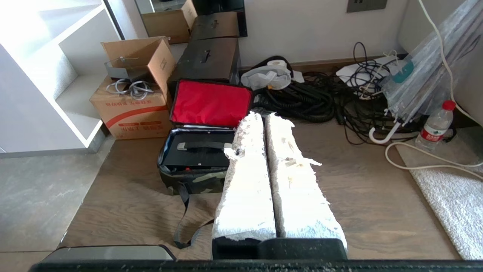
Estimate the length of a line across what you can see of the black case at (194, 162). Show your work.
True size ≈ 24.0 cm
Opposite edges: (192, 193), (197, 128)
Apparent size = √((197 - 192)² + (193 - 128)²) = 65 px
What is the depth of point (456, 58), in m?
0.730
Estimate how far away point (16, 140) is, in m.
0.945
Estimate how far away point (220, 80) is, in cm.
95.4
